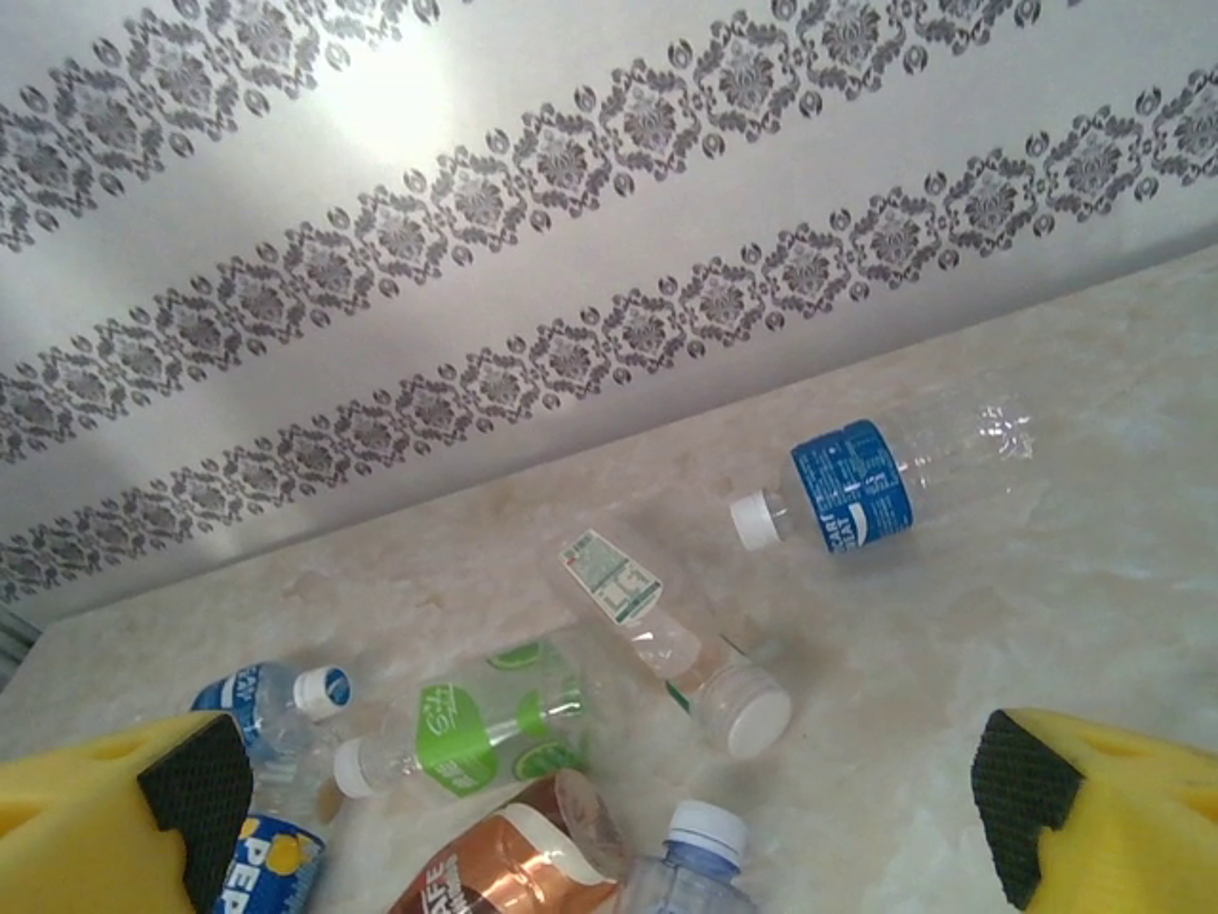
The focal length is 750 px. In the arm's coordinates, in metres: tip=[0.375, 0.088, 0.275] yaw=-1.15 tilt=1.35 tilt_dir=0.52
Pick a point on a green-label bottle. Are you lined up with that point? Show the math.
Green-label bottle: pixel (478, 720)
Where the gripper would land, going straight down: below the image
Offset right in the image ≈ -0.165 m
Offset up in the image ≈ 0.157 m
Image right, in the arm's axes = (cos(yaw), sin(yaw)) = (cos(-1.15), sin(-1.15)) = (0.408, -0.913)
Image up, in the arm's axes = (-sin(yaw), cos(yaw)) = (0.913, 0.408)
Move = offset right × image right + offset up × image up = -0.165 × (0.408, -0.913) + 0.157 × (0.913, 0.408) = (0.076, 0.215) m
Goal = tip + move = (0.375, 0.088) + (0.076, 0.215) = (0.451, 0.303) m
Distance to move = √(0.076² + 0.215²) = 0.228 m
Lined up (within 0.02 m)? 0.228 ≥ 0.02, so no
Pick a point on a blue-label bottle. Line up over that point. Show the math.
Blue-label bottle: pixel (866, 486)
Where the gripper would land, going straight down: below the image
Offset right in the image ≈ 0.049 m
Offset up in the image ≈ 0.232 m
Image right, in the arm's axes = (cos(yaw), sin(yaw)) = (cos(-1.15), sin(-1.15)) = (0.408, -0.913)
Image up, in the arm's axes = (-sin(yaw), cos(yaw)) = (0.913, 0.408)
Move = offset right × image right + offset up × image up = 0.049 × (0.408, -0.913) + 0.232 × (0.913, 0.408) = (0.232, 0.050) m
Goal = tip + move = (0.375, 0.088) + (0.232, 0.050) = (0.607, 0.138) m
Distance to move = √(0.232² + 0.050²) = 0.237 m
Lined up before moving (within 0.02 m)? 0.237 ≥ 0.02, so no
